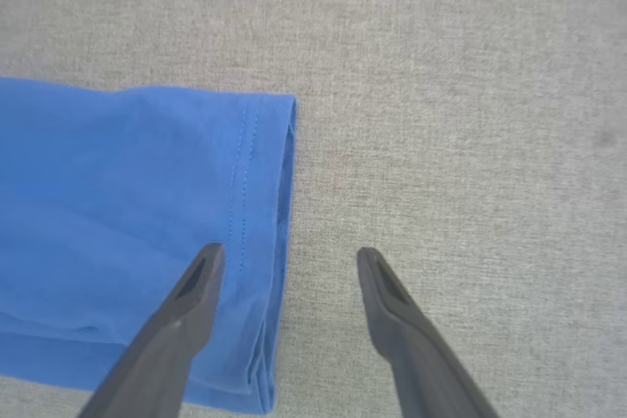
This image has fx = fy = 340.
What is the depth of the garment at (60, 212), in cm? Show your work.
Real size ≈ 13.2 cm
Edges: (48, 383), (69, 87)
Apparent size = sqrt((69 - 48)^2 + (383 - 87)^2) = 297 px
Depth = focal length * real size / apparent size = 340 * 13.2 / 297 = 15.1 cm
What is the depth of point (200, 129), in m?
0.13
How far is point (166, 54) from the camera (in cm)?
14.4
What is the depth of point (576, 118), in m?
0.13
